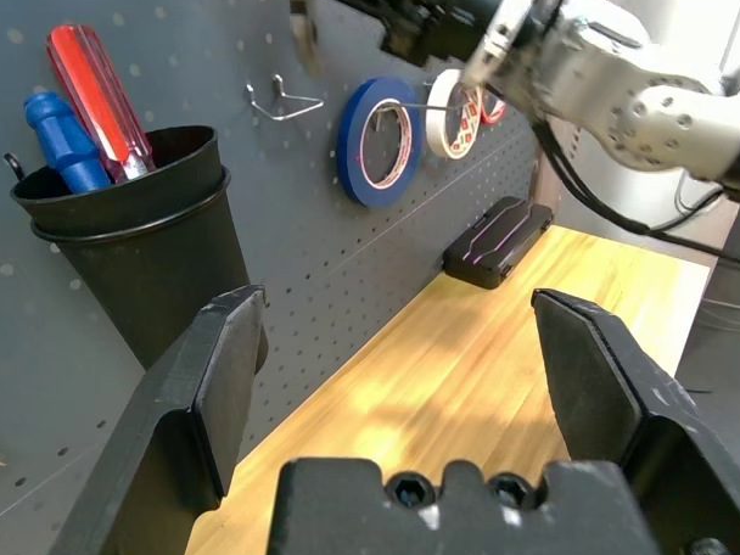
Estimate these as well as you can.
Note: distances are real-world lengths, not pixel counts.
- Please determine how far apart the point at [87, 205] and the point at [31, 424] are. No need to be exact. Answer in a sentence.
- From the point at [87, 205] to the point at [31, 424] it is 17 cm.
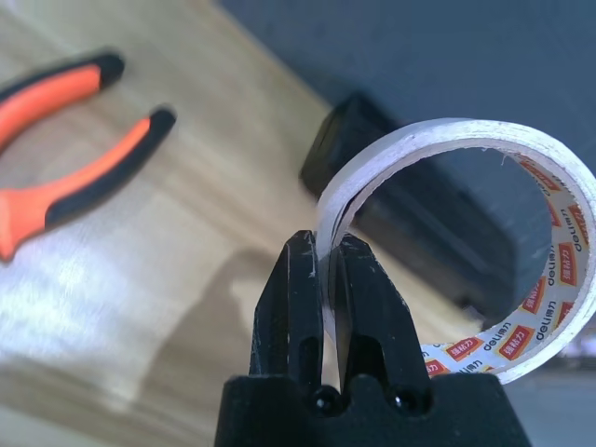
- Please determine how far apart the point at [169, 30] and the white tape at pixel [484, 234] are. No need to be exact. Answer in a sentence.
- From the point at [169, 30] to the white tape at pixel [484, 234] it is 25 cm.
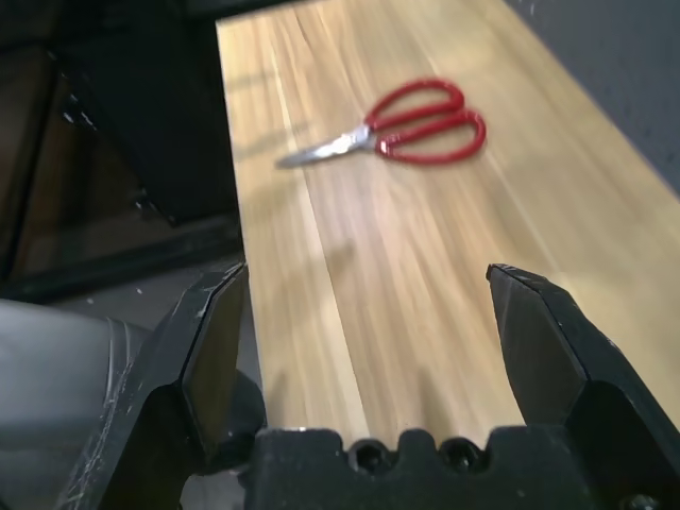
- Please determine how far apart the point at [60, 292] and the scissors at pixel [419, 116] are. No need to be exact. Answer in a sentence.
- From the point at [60, 292] to the scissors at pixel [419, 116] it is 94 cm.
